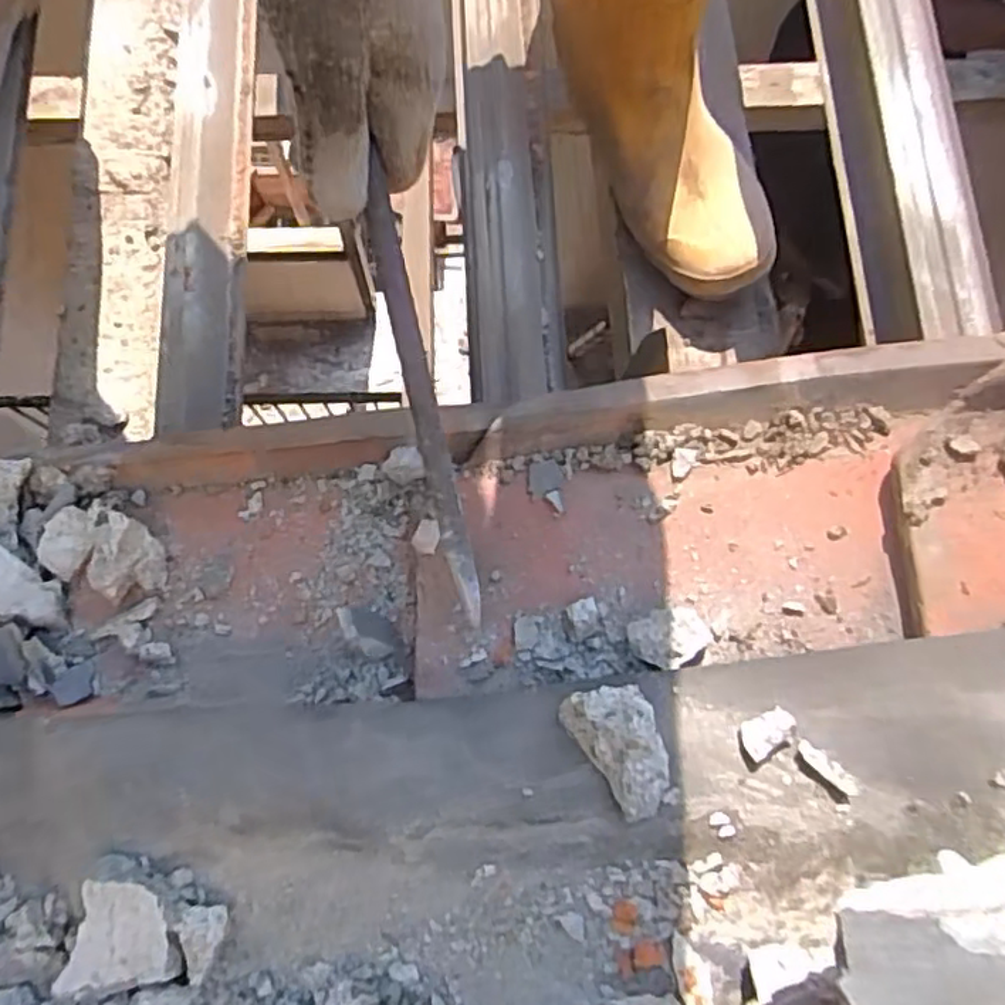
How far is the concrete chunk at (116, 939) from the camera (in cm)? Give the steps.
Edge pixels: (60, 971), (181, 971)
True span ≈ 5.1 cm
Span in pixels = 181 - 60 = 121 px
Focal length ≈ 790 px
Distance from the camera = focal length * true span / span in pixels = 790 * 5.1 / 121 = 33.3 cm
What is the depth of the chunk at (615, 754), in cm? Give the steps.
Edge pixels: (575, 692), (657, 812)
True span ≈ 5.6 cm
Span in pixels = sqrt((657 - 575)^2 + (812 - 692)^2) = 145 px
Distance from the camera = focal length * true span / span in pixels = 790 * 5.6 / 145 = 30.5 cm
